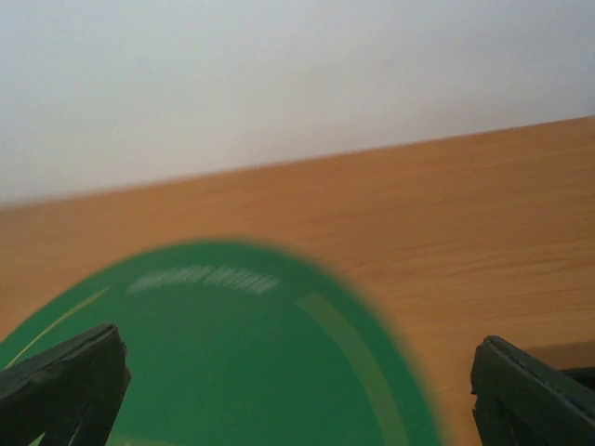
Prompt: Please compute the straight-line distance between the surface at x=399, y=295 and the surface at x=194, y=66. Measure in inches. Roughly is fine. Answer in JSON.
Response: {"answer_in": 12}

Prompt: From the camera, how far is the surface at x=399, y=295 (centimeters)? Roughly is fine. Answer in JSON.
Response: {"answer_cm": 34}

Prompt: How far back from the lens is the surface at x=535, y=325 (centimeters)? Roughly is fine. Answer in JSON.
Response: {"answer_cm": 30}

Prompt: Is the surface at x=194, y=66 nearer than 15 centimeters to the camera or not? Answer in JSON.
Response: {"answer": false}

